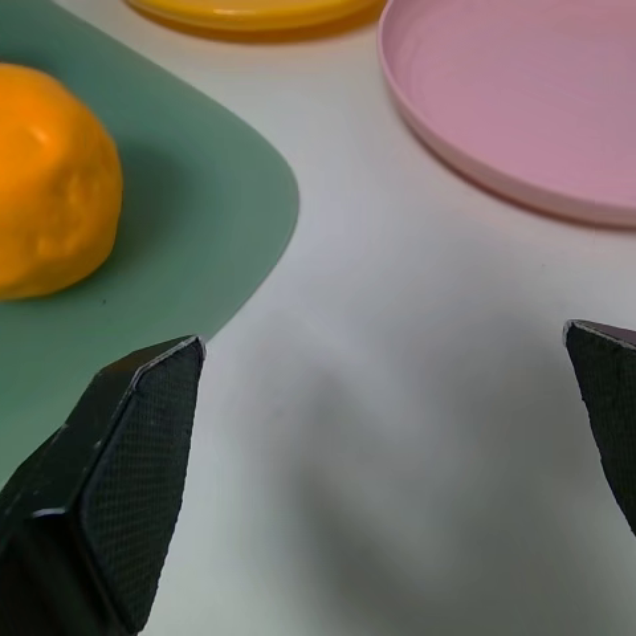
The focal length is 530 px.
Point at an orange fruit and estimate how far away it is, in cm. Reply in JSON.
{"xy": [8, 180], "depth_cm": 13.3}
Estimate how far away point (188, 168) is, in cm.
21.5
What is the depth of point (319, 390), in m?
0.163
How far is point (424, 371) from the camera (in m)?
0.167
